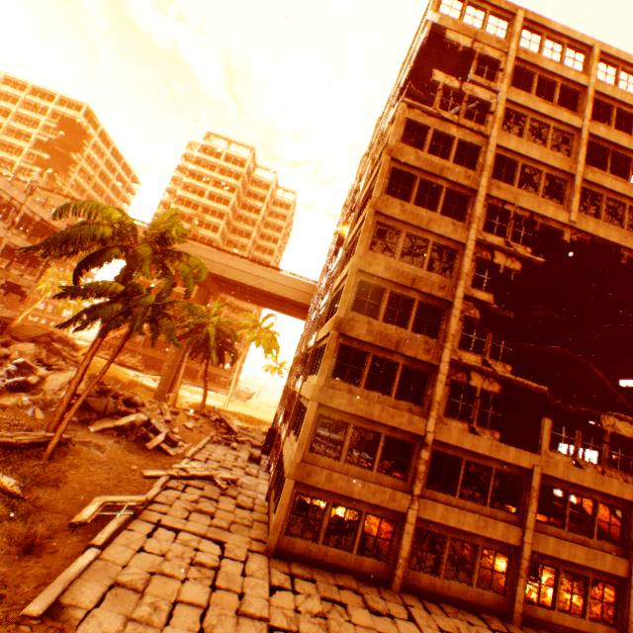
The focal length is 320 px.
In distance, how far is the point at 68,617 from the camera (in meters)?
6.82

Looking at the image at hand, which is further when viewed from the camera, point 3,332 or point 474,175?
point 3,332

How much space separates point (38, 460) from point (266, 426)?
1323 inches

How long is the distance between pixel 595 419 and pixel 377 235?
47.4 ft

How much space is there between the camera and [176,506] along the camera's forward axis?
12.8m

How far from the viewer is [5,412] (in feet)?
53.7

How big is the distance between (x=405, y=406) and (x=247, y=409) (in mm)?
40846

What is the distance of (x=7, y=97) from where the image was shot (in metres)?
59.0

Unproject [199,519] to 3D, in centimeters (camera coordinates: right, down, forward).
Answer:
(-462, 801, 1247)

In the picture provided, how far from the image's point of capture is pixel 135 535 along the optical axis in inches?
402

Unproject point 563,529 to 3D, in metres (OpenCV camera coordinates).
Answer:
(10.39, 8.97, 13.32)

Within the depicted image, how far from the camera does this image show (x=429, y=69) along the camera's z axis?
19.9 m

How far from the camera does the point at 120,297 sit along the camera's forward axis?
14016 mm

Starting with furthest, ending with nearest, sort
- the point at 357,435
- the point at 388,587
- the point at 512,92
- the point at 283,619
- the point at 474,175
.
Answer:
the point at 357,435, the point at 512,92, the point at 474,175, the point at 388,587, the point at 283,619

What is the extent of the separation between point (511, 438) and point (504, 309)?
1005 centimetres

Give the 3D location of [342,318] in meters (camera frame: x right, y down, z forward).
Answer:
(1.12, 0.11, 13.54)

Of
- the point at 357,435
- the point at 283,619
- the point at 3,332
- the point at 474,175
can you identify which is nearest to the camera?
the point at 283,619

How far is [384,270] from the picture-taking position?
1421 cm

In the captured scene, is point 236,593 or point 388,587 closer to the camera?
point 236,593

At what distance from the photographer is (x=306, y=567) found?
37.5ft

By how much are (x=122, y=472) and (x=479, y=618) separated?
51.8 ft

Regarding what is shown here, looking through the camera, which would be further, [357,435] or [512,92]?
[357,435]

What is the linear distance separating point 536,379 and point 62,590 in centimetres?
2868
